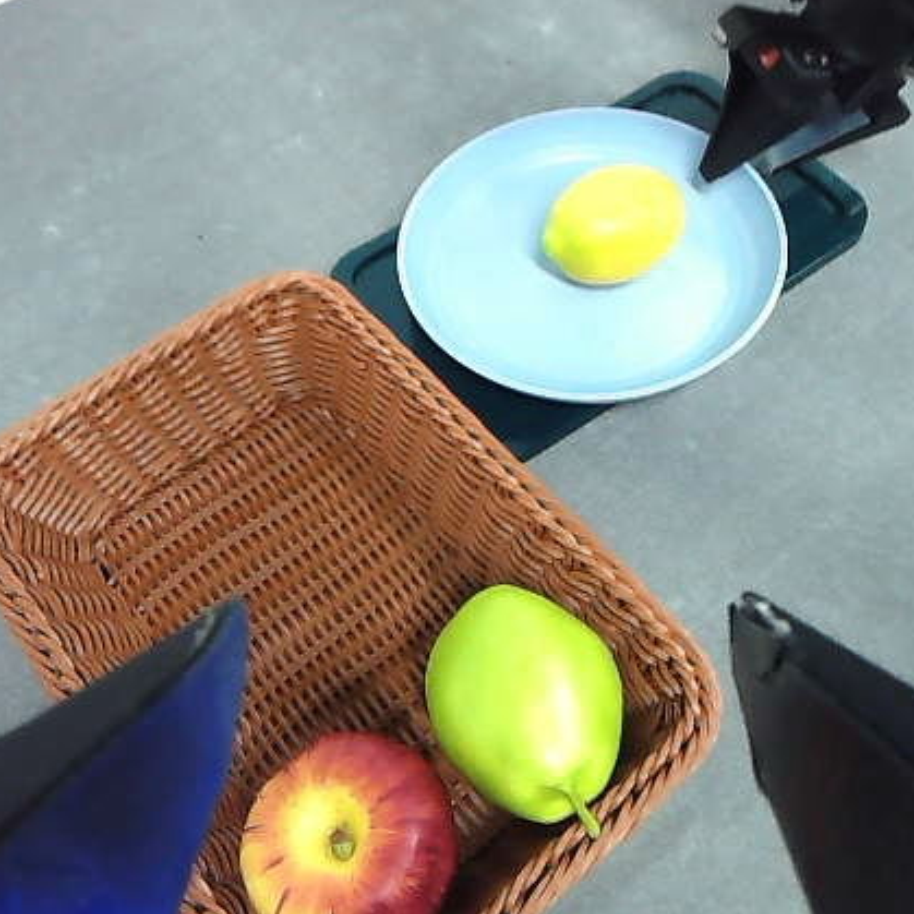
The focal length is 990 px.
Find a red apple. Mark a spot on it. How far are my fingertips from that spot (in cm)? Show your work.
Where the fingertips would meet: pixel (491, 629), depth ≈ 13.3 cm
Red apple: pixel (347, 854), depth ≈ 32.4 cm
Ahead = object depth − fingertip depth = 32.4 − 13.3 = 19.1 cm
Right of the fingertips ≈ -4.7 cm
Down from the fingertips ≈ 11.1 cm
Straight-line distance = √(ahead² + right² + down²) = √(19.1² + (-4.7)² + 11.1²) = 22.6 cm
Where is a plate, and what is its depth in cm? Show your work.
Pixel: (487, 295)
Opposite edges: (398, 255), (786, 255)
Apparent size = 786 − 398 = 388 px
Physical size ≈ 20.2 cm
Depth = focal length × physical size / apparent size = 990 × 20.2 / 388 = 51.5 cm
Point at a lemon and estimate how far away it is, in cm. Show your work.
Pixel: (618, 219)
Opposite edges: (565, 271), (662, 173)
Apparent size = √((662 − 565)² + (271 − 173)²) = 138 px
Physical size ≈ 6.9 cm
Depth = focal length × physical size / apparent size = 990 × 6.9 / 138 = 49.5 cm
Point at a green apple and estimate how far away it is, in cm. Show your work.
Pixel: (522, 677)
Opposite edges: (499, 804), (549, 601)
Apparent size = √((549 − 499)² + (804 − 601)²) = 209 px
Physical size ≈ 7.2 cm
Depth = focal length × physical size / apparent size = 990 × 7.2 / 209 = 34.1 cm
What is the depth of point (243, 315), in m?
0.47
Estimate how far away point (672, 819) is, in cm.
40.0
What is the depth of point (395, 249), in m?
0.56
